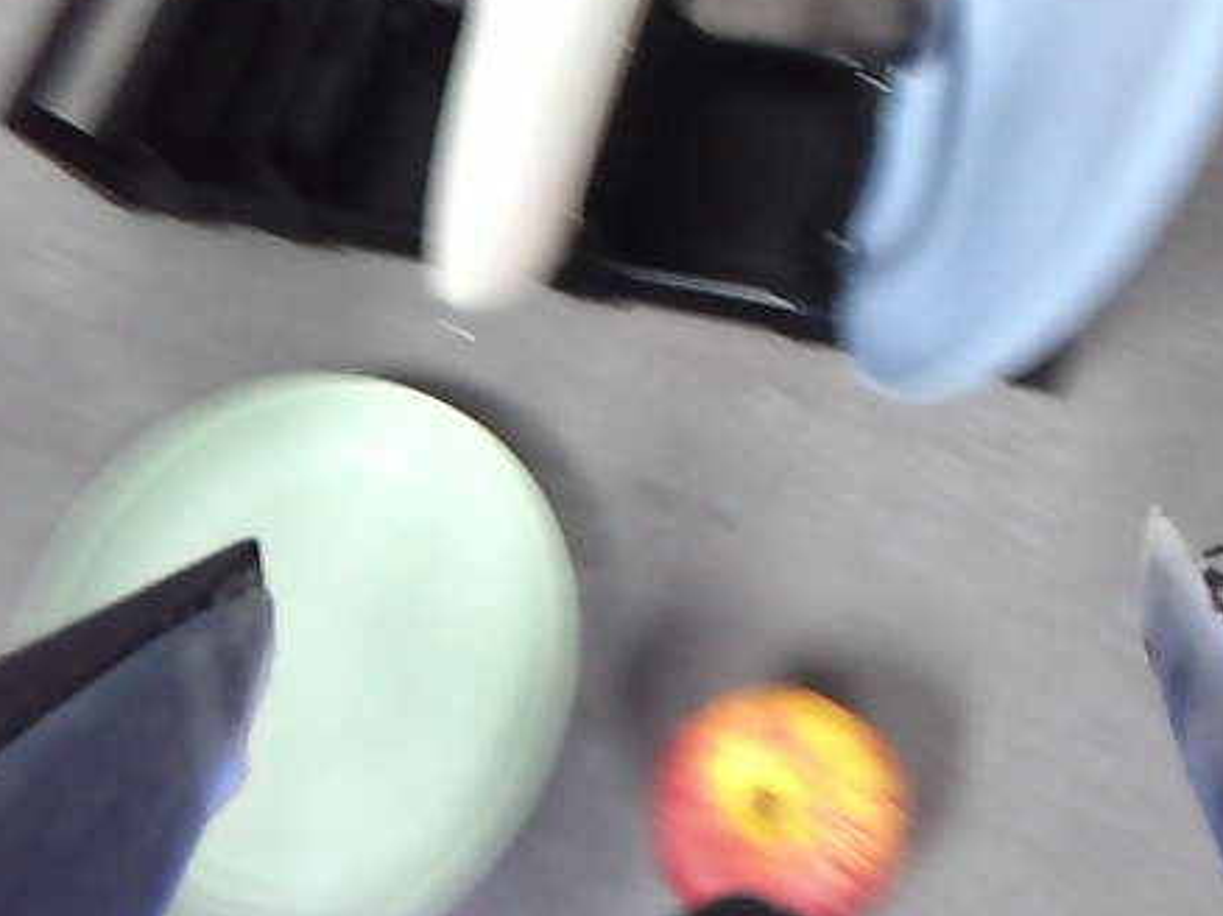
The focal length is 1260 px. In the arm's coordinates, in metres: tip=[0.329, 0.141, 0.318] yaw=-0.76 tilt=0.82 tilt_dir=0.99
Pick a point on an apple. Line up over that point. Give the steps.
Apple: at (783, 791)
Spot straight below the gripper: (870, 790)
Gap right in the picture: about -0.024 m
Gap up in the picture: about -0.001 m
Picture right, in the arm's axes = (cos(yaw), sin(yaw)) = (cos(-0.76), sin(-0.76)) = (0.725, -0.689)
Picture up, in the arm's axes = (-sin(yaw), cos(yaw)) = (0.689, 0.725)
Move = gap right * picture right + gap up * picture up = -0.024 * (0.725, -0.689) + (-0.001) * (0.689, 0.725) = (-0.018, 0.016) m
New position = tip + move = (0.329, 0.141) + (-0.018, 0.016) = (0.311, 0.157) m
Length of the move = sqrt((-0.018)^2 + 0.016^2) = 0.024 m
Lined up already (within 0.02 m)? 0.024 >= 0.02, so no
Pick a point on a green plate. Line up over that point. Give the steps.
Green plate: at (409, 727)
Spot straight below the gripper: (870, 790)
Gap right in the picture: about -0.159 m
Gap up in the picture: about 0.025 m
Picture right, in the arm's axes = (cos(yaw), sin(yaw)) = (cos(-0.76), sin(-0.76)) = (0.725, -0.689)
Picture up, in the arm's axes = (-sin(yaw), cos(yaw)) = (0.689, 0.725)
Move = gap right * picture right + gap up * picture up = -0.159 * (0.725, -0.689) + 0.025 * (0.689, 0.725) = (-0.098, 0.128) m
New position = tip + move = (0.329, 0.141) + (-0.098, 0.128) = (0.231, 0.269) m
Length of the move = sqrt((-0.098)^2 + 0.128^2) = 0.161 m
Lined up already (within 0.02 m)? 0.161 >= 0.02, so no
